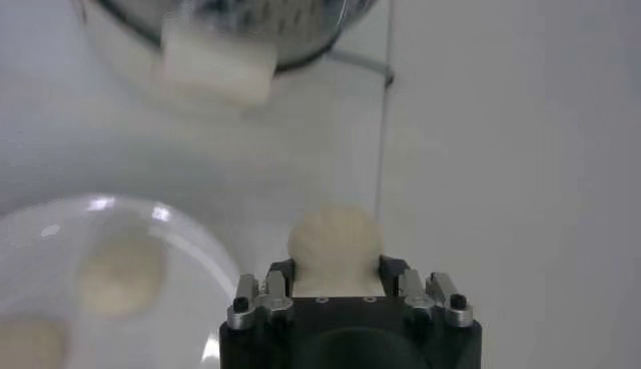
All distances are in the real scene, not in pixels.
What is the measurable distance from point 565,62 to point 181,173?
89.8 cm

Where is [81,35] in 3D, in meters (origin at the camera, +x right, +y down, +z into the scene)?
(-0.270, -0.173, 0.364)

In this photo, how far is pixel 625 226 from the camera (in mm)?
829

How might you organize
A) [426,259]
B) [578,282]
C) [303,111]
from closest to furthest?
[303,111], [426,259], [578,282]

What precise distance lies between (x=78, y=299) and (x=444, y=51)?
2.177 ft

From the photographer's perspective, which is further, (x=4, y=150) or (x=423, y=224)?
(x=423, y=224)

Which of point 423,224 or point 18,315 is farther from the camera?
point 423,224

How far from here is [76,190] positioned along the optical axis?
1.149ft

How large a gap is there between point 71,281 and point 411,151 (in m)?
0.490

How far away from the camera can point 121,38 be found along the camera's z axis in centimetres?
31.5

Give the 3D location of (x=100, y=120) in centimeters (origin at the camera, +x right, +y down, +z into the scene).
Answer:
(-25.0, -7.8, 36.7)

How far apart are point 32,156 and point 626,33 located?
4.423 feet

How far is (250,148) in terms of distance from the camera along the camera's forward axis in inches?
17.62

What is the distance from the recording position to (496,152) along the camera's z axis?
0.651 m

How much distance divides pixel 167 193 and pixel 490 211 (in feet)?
1.832

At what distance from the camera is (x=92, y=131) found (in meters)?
0.362

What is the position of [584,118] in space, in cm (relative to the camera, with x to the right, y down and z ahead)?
(63.9, -17.5, 79.8)

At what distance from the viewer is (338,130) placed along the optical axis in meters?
0.517

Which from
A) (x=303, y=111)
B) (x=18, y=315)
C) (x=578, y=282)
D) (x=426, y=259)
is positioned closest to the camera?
(x=18, y=315)

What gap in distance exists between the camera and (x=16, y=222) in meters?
0.318

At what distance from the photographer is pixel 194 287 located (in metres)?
0.393

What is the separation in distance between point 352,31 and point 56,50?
1.327 feet

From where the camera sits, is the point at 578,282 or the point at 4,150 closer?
the point at 4,150
